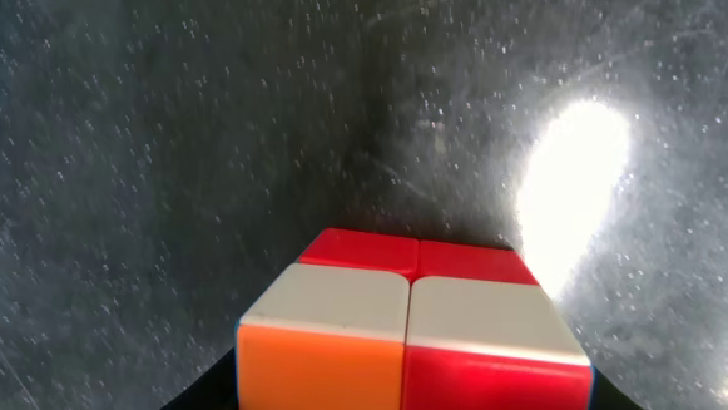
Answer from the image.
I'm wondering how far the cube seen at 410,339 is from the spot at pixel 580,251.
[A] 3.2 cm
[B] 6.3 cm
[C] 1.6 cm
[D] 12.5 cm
B
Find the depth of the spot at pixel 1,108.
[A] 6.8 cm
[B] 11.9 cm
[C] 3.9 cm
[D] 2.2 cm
B
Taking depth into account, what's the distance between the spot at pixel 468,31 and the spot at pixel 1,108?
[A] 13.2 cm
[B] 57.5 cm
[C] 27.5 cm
A
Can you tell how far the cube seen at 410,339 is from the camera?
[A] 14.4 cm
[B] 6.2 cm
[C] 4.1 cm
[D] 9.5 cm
B
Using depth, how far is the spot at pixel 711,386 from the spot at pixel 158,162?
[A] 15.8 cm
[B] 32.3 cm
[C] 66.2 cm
A
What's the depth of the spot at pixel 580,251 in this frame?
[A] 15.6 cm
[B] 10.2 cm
B
